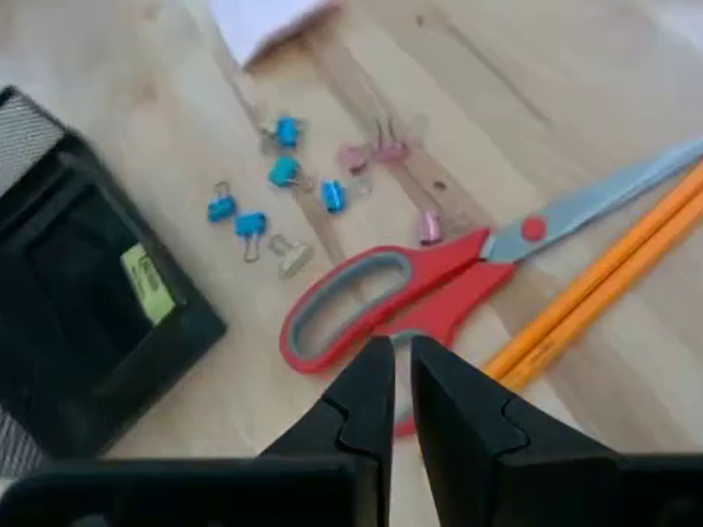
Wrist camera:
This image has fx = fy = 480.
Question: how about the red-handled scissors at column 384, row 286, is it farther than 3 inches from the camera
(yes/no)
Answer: Yes

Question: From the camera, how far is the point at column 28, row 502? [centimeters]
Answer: 3.5 centimeters

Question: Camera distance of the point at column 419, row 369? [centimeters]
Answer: 9.1 centimeters

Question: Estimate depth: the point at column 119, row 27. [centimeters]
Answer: 37.2 centimeters

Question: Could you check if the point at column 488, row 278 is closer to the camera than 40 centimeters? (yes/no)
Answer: Yes

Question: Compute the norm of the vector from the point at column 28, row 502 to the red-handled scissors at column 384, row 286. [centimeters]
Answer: 18.4 centimeters

